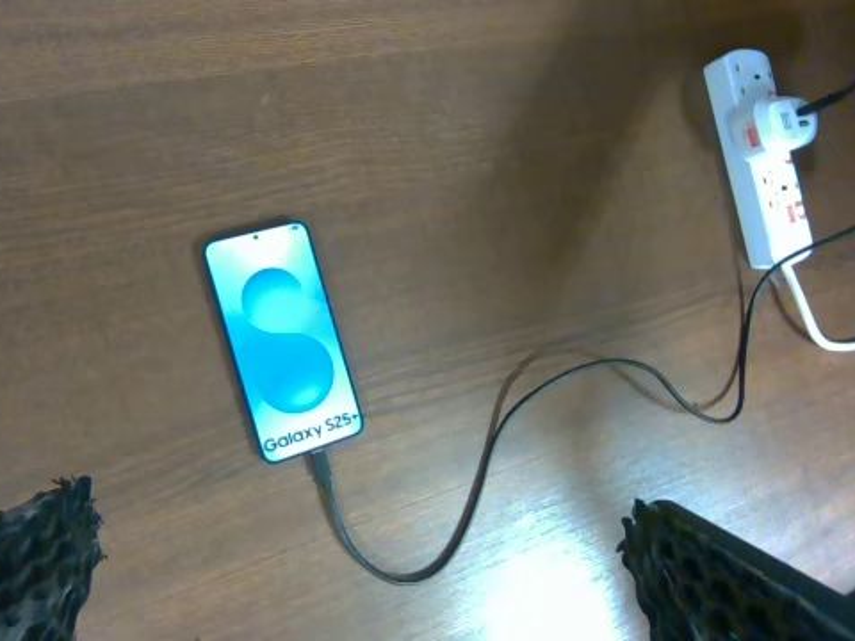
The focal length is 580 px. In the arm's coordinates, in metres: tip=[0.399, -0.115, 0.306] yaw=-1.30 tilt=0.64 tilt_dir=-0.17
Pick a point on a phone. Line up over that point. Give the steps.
Phone: pixel (294, 380)
Going straight down, the gripper lands at: (229, 421)
Gap right in the picture ≈ 0.042 m
Gap up in the picture ≈ 0.029 m
Picture right, in the arm's axes = (cos(yaw), sin(yaw)) = (cos(-1.30), sin(-1.30)) = (0.267, -0.964)
Picture up, in the arm's axes = (-sin(yaw), cos(yaw)) = (0.964, 0.267)
Move = gap right × picture right + gap up × picture up = 0.042 × (0.267, -0.964) + 0.029 × (0.964, 0.267) = (0.039, -0.033) m
Target = tip + move = (0.399, -0.115) + (0.039, -0.033) = (0.438, -0.148) m
Distance to move = √(0.039² + (-0.033)²) = 0.051 m
Lined up already (within 0.02 m)? 0.051 ≥ 0.02, so no
